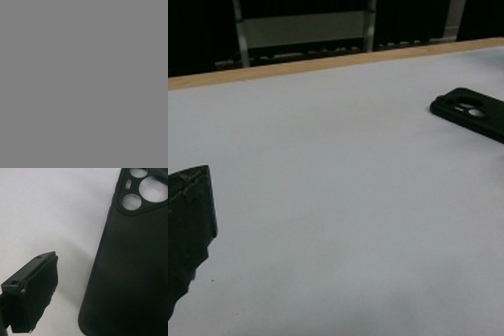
viewer distance to the case at 146,259 = 114 mm
distance camera to point 93,246 = 136 mm
point 66,275 distance to camera = 134 mm
point 100,234 depth from viewpoint = 138 mm
point 108,317 camera distance = 109 mm
point 134,211 observed depth = 127 mm
point-to-point distance the case at 146,259–point 108,317 = 53 mm
point 118,239 distance to camera = 123 mm
